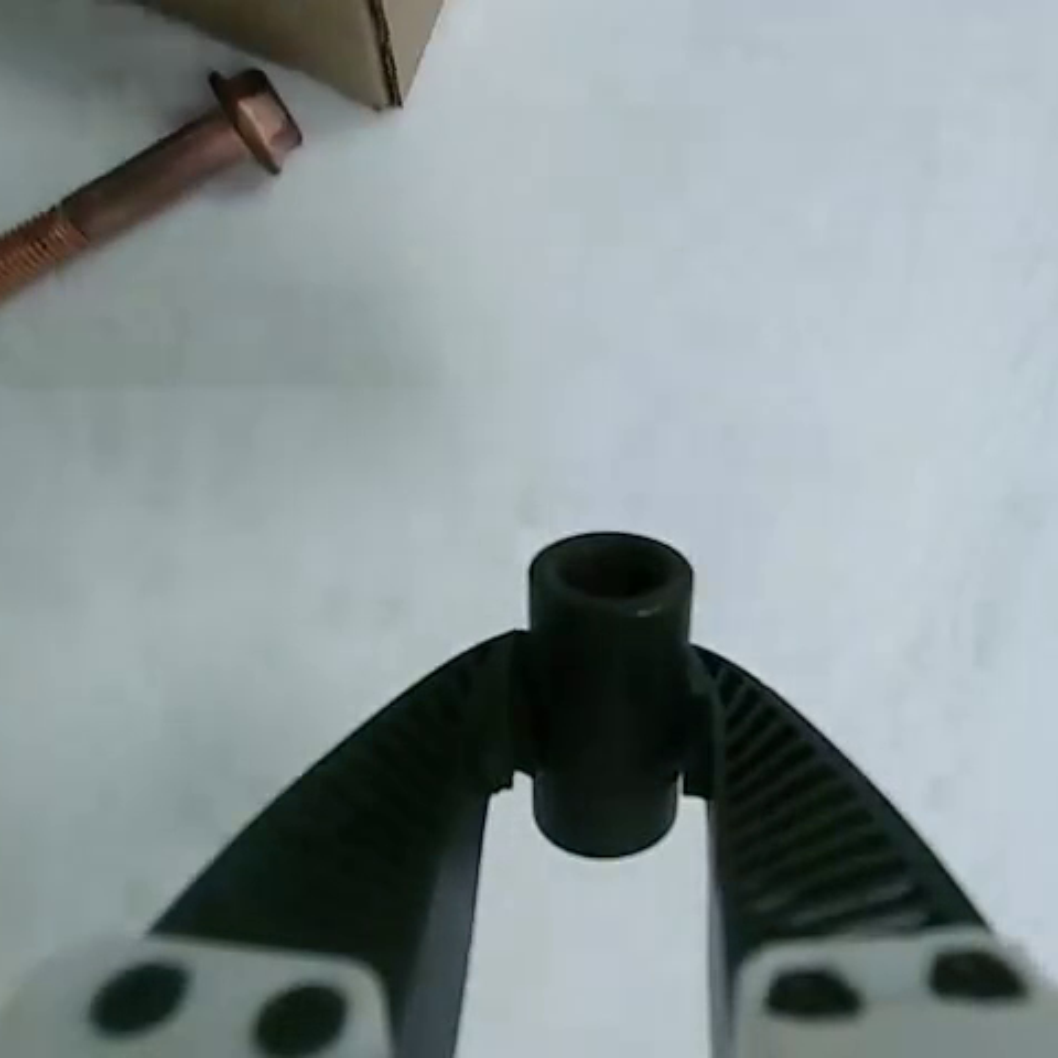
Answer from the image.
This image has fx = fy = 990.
Comparing how far the bolt at (115, 192) and the upright black sleeve at (609, 686) are from the camera, the nearer is the upright black sleeve.
Measured across, the upright black sleeve at (609, 686) comes to 22 millimeters.
Tip to tip, the upright black sleeve at (609, 686) measures about 43 millimeters.
